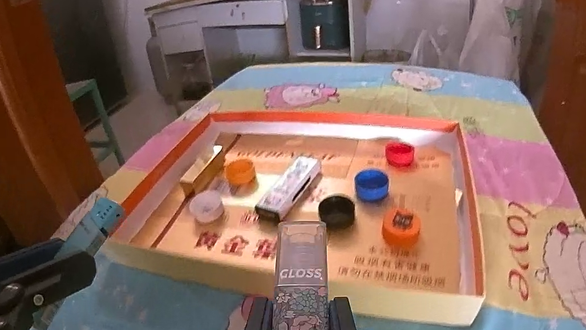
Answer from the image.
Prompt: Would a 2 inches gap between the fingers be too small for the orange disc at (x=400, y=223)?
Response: no

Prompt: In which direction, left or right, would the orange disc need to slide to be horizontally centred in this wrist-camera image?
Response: left

